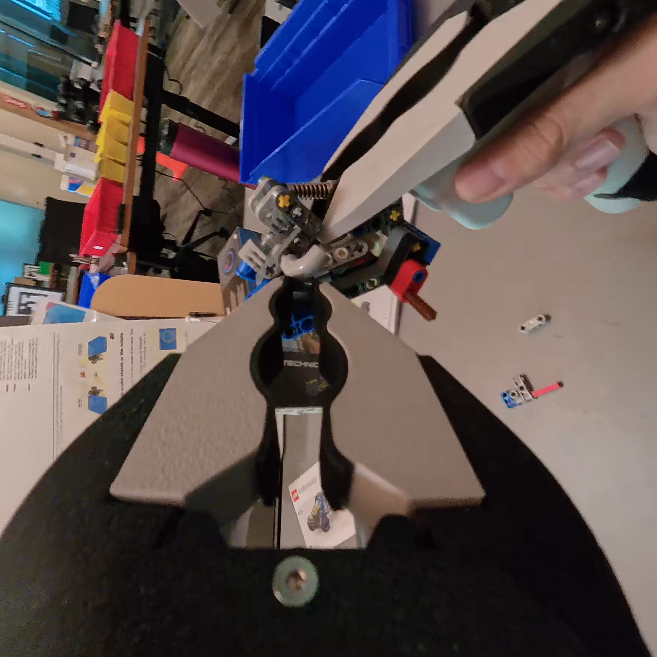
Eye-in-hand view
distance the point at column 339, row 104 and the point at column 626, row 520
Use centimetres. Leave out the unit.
48.6
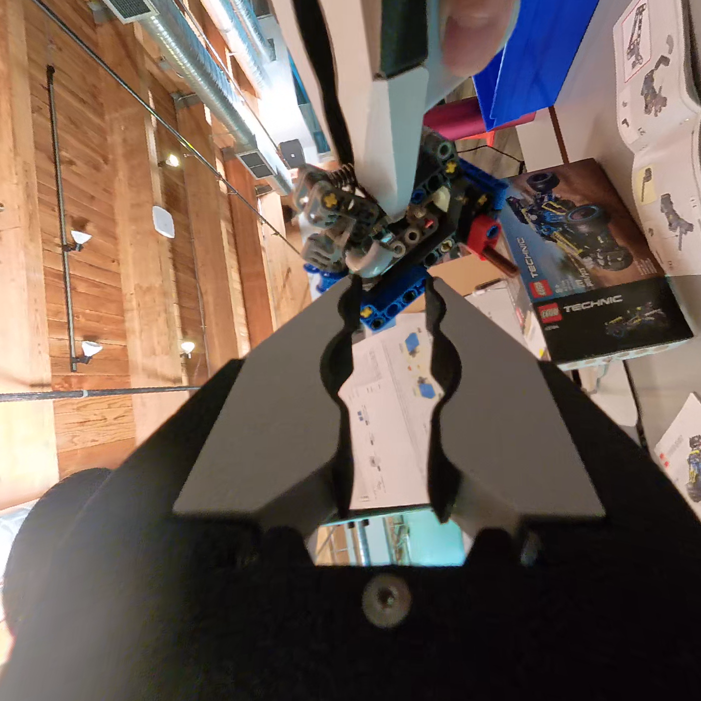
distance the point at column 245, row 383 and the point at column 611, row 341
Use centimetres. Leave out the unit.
39.9
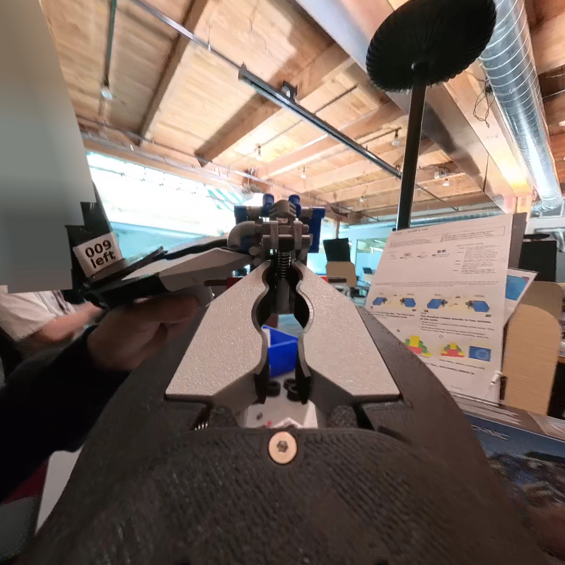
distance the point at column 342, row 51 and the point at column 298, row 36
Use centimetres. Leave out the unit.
49.8
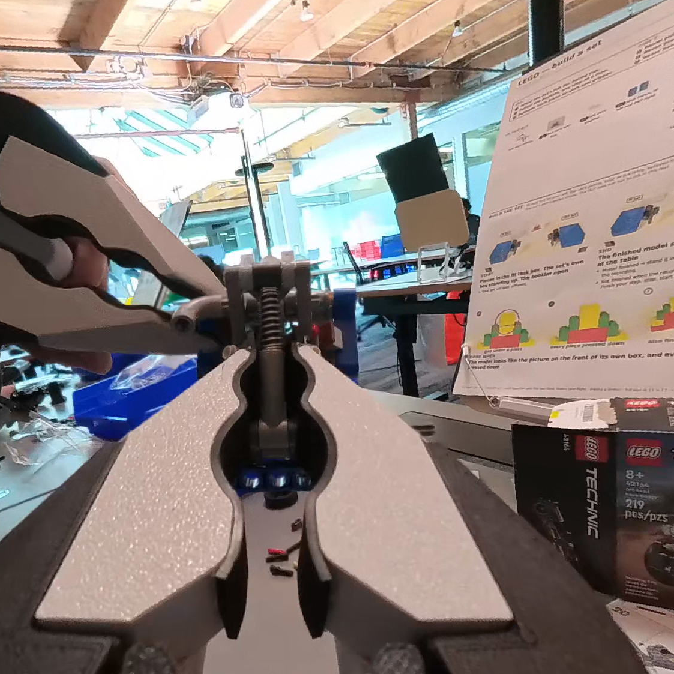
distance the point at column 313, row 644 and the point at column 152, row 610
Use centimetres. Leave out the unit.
37.3
